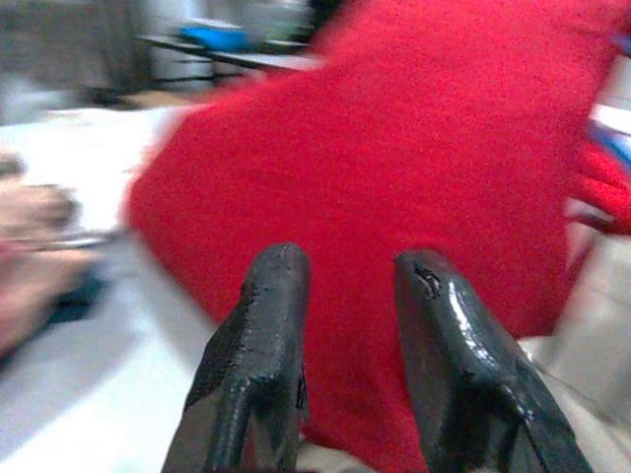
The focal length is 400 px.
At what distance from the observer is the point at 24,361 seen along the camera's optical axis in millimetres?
224

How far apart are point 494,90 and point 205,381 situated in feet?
0.626

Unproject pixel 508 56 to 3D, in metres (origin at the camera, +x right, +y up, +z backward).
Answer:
(0.098, 0.093, -0.204)

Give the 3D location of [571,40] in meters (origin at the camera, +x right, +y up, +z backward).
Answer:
(0.138, 0.107, -0.215)

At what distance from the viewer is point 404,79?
8.12 inches

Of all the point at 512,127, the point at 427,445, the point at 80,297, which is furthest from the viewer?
the point at 80,297

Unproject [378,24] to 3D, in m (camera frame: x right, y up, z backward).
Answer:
(0.036, 0.130, -0.243)

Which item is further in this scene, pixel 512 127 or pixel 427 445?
pixel 512 127

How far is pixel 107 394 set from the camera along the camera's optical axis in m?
0.213

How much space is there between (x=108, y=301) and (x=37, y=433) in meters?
0.098

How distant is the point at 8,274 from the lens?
197 millimetres

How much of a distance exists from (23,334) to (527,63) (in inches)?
11.30

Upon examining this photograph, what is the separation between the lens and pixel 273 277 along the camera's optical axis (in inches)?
2.99

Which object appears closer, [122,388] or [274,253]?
[274,253]

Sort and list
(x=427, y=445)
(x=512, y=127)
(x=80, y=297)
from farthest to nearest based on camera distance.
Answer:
(x=80, y=297) > (x=512, y=127) > (x=427, y=445)

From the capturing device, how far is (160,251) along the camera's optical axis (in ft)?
0.969

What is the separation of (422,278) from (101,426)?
0.638ft

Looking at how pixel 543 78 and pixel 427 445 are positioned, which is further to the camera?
pixel 543 78

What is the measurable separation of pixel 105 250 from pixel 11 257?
0.125m

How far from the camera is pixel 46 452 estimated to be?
7.24 inches

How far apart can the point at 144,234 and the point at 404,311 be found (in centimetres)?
27.3

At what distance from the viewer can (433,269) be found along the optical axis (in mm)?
79

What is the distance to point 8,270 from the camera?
0.197m
